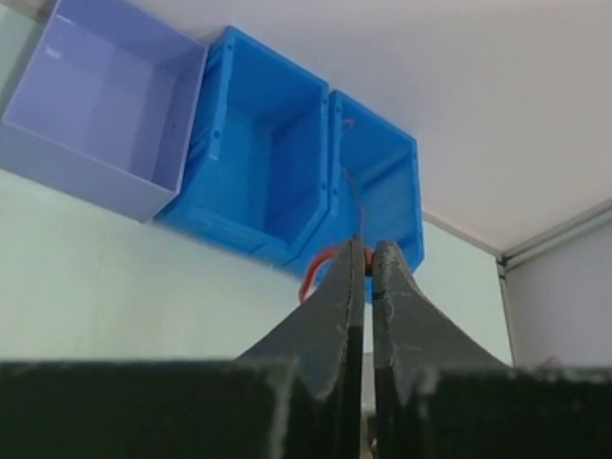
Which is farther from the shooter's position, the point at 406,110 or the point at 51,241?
the point at 406,110

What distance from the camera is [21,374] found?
0.037m

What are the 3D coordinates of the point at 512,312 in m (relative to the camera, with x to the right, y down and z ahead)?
(0.375, 0.150, 1.094)

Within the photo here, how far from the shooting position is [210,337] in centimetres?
66.8

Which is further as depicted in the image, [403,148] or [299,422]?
[403,148]

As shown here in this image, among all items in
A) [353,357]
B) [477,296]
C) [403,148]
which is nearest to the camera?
[353,357]

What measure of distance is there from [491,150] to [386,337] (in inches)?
34.20

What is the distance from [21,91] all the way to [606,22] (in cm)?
66.5

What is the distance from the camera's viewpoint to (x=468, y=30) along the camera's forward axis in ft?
2.364

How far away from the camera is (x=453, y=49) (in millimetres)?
746

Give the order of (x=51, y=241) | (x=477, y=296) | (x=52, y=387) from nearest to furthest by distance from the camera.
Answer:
(x=52, y=387), (x=51, y=241), (x=477, y=296)

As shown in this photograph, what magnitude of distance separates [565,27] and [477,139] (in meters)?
0.221

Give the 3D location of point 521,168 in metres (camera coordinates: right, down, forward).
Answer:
(0.342, -0.095, 0.940)

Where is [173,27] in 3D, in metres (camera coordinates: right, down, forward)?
(-0.156, -0.241, 0.735)

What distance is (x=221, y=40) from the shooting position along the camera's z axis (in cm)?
73.7

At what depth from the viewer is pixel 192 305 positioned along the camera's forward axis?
672mm

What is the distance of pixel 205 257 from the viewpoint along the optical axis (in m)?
0.709

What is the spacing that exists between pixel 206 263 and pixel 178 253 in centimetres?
3.5

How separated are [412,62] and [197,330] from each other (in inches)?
16.44

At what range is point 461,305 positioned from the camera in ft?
3.216

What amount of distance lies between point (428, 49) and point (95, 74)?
1.301ft

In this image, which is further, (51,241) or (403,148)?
(403,148)

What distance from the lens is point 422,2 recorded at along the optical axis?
0.689 meters
